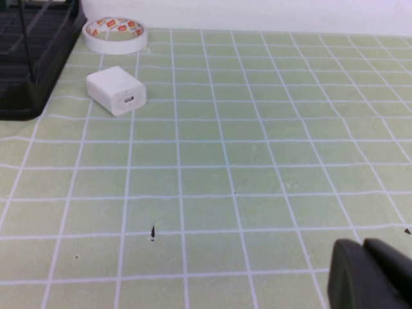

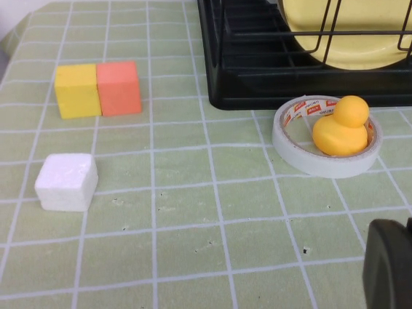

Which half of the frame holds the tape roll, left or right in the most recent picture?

Right.

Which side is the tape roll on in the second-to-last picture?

Left.

